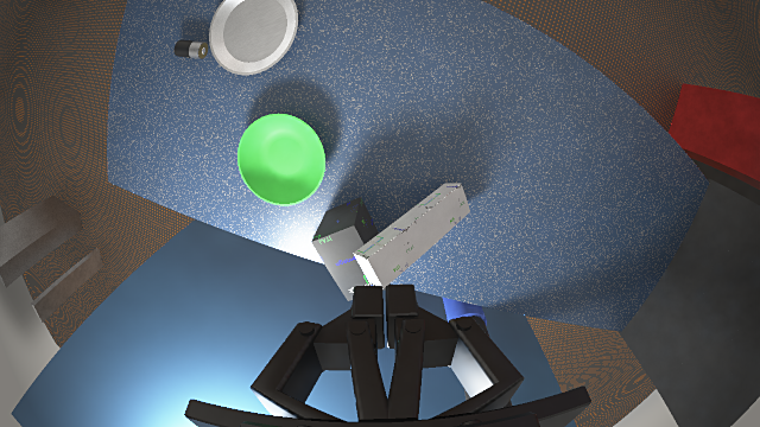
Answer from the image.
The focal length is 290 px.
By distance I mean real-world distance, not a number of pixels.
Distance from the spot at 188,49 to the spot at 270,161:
26.8 centimetres
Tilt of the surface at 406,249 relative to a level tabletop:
38°
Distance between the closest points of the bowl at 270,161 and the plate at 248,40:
7.9 centimetres
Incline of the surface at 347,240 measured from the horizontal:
0°
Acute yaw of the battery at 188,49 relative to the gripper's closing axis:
19°
